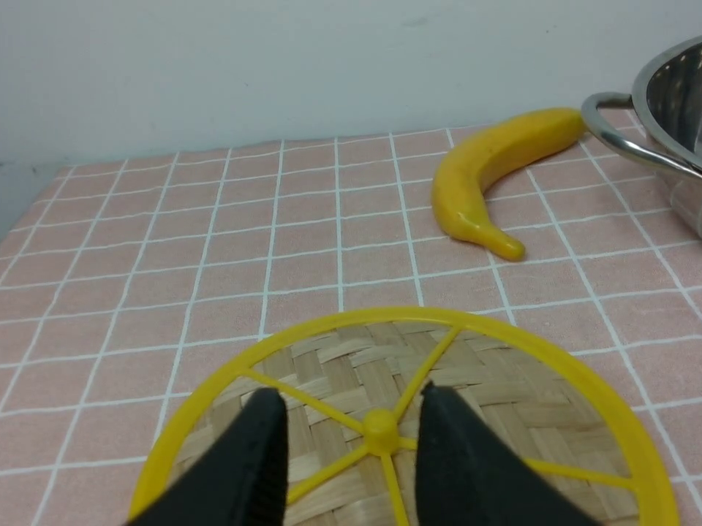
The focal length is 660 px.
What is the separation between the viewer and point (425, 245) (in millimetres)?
418

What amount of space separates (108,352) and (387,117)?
11.68 inches

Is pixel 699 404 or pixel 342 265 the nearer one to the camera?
pixel 699 404

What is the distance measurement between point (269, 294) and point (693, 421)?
229 mm

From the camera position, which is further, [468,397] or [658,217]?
[658,217]

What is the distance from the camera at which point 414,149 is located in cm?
52.3

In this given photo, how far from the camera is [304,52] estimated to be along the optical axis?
50.9 centimetres

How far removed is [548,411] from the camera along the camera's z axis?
0.29m

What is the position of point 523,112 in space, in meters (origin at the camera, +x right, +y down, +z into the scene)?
(0.140, -0.123, 0.545)

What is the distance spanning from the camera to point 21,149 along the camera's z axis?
1.808 ft

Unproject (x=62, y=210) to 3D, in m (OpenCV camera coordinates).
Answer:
(-0.220, -0.040, 0.501)

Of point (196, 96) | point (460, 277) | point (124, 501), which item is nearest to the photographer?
point (124, 501)

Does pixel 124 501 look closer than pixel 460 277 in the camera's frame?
Yes

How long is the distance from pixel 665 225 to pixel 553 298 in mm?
101

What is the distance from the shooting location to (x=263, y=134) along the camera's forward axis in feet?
1.81

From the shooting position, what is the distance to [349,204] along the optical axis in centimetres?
46.8

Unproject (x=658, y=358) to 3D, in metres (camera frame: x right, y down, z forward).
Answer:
(0.149, 0.046, 0.324)

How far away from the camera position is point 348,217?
1.490ft

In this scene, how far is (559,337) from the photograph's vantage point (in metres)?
0.34

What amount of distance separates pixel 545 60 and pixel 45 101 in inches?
15.54

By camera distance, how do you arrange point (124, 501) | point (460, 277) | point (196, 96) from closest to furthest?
1. point (124, 501)
2. point (460, 277)
3. point (196, 96)

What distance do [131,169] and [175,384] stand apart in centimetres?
26.2

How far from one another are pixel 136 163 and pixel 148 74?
0.252ft
